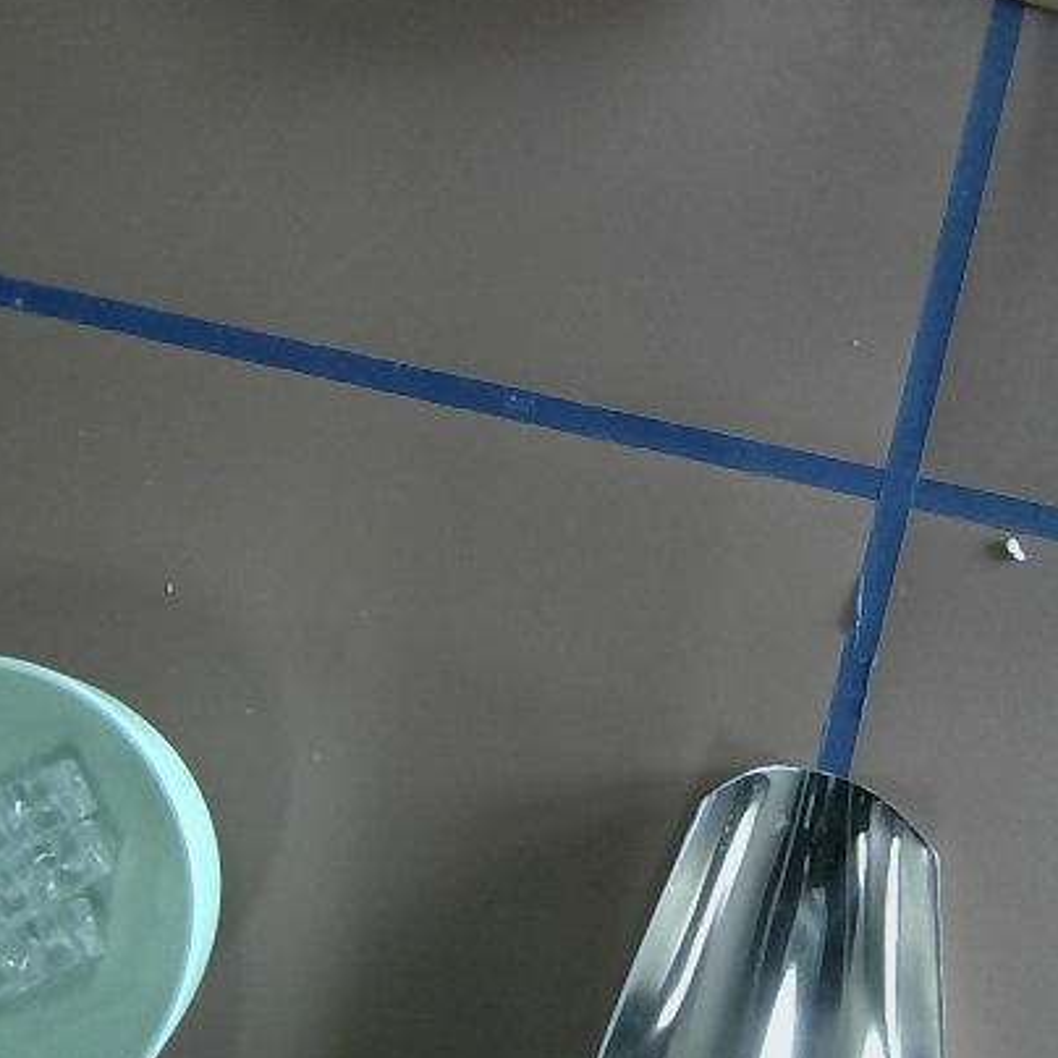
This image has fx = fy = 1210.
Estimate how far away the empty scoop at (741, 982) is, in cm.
34.7
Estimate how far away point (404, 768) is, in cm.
37.6
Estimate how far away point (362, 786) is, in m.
0.38
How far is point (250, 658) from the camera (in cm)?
38.1
